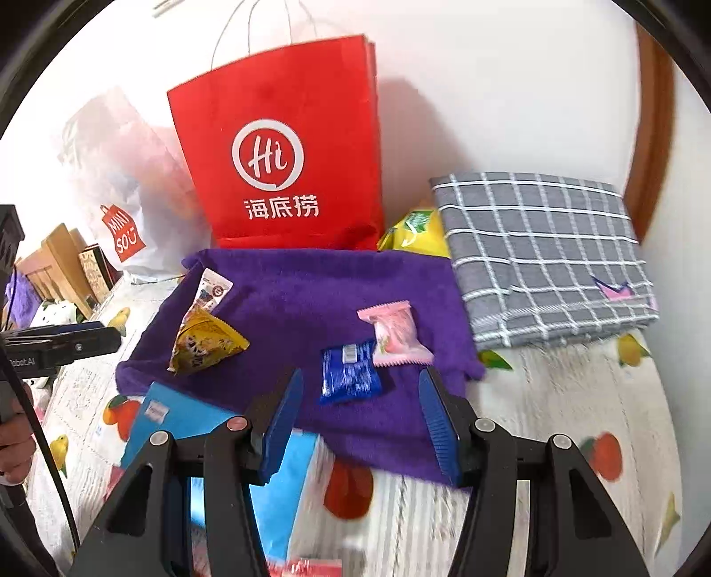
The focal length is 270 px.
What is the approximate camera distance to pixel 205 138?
228 mm

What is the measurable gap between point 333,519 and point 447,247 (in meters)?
0.285

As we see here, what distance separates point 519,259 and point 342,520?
304 millimetres

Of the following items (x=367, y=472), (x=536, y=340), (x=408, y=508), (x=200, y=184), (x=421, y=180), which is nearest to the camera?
(x=408, y=508)

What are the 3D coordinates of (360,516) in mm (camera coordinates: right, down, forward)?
(-1, 156, 155)

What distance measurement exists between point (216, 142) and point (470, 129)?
32.3 centimetres

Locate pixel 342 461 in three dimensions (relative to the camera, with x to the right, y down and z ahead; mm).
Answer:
(-14, 123, 185)

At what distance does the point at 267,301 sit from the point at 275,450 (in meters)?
0.256

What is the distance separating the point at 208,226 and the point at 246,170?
0.461 ft

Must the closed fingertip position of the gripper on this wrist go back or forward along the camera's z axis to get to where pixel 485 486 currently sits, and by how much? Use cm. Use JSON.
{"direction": "back", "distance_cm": 7.9}

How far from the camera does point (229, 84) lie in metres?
0.184

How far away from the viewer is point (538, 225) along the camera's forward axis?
0.938 feet

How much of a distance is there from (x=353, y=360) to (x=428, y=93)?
1.111ft

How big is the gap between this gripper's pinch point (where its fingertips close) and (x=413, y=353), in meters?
0.107

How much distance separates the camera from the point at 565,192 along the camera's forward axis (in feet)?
0.931

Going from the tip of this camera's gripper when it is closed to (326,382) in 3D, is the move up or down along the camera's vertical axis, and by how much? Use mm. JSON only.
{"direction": "down", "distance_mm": 28}

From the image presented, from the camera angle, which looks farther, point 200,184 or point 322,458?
point 200,184

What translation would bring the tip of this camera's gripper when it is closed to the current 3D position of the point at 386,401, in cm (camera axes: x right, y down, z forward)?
(2.0, 4.5, 8.5)

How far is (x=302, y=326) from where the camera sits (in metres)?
0.281

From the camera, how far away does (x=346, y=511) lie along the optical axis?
158 mm

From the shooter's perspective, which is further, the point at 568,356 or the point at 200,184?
the point at 200,184

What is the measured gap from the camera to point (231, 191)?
281mm

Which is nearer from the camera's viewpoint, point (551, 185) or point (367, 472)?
point (367, 472)

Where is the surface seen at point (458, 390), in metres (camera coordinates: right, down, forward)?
(0.073, 0.067, 0.189)

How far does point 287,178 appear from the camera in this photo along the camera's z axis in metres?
0.263

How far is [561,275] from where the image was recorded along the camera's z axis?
0.257m

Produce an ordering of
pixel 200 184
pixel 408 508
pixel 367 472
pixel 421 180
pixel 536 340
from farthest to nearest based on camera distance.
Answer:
pixel 421 180 → pixel 200 184 → pixel 536 340 → pixel 367 472 → pixel 408 508
